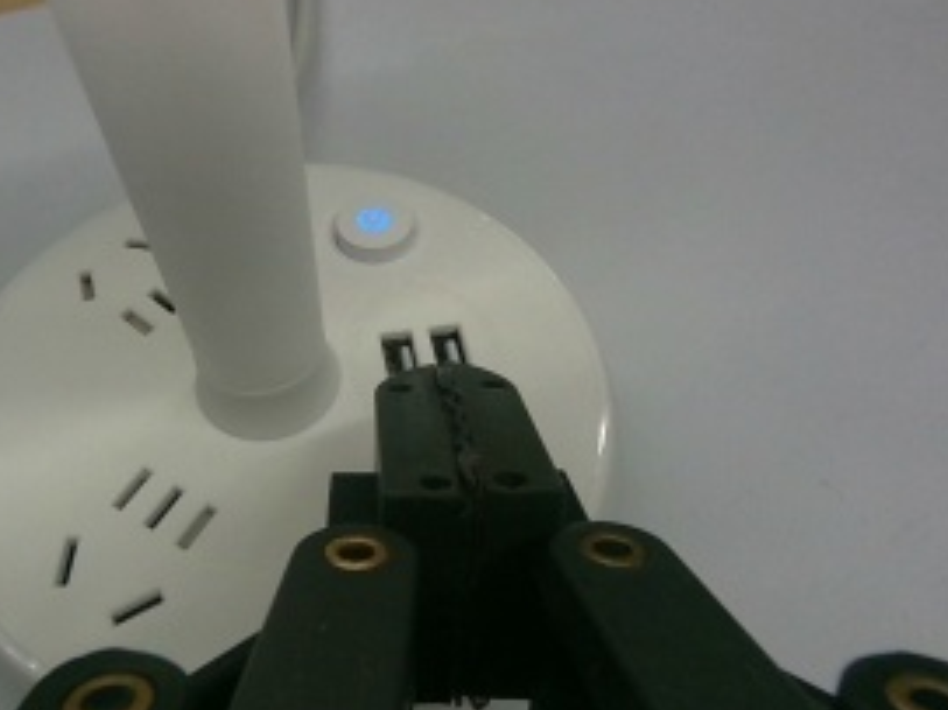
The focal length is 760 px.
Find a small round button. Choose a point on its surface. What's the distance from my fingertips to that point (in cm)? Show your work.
Where the fingertips would meet: at (432, 456), depth ~ 11.4 cm
Small round button: at (376, 222), depth ~ 14.7 cm
Forward = object depth - fingertip depth = 14.7 - 11.4 = 3.3 cm
Right of the fingertips ~ -0.8 cm
Down from the fingertips ~ -4.3 cm
Distance = sqrt(forward**2 + right**2 + down**2) = sqrt(3.3**2 + (-0.8)**2 + (-4.3)**2) = 5.5 cm
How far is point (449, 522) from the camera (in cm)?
7.7
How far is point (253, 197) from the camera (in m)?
0.087
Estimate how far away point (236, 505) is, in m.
0.116
